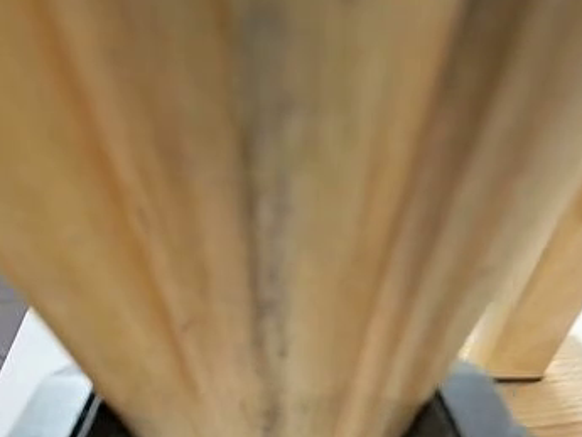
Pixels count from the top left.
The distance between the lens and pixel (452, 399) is 7 cm.
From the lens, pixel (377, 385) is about 6 cm away.
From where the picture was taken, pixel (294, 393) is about 6 cm away.
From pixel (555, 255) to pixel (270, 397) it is 18 cm.
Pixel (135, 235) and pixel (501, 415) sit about 5 cm from each other.
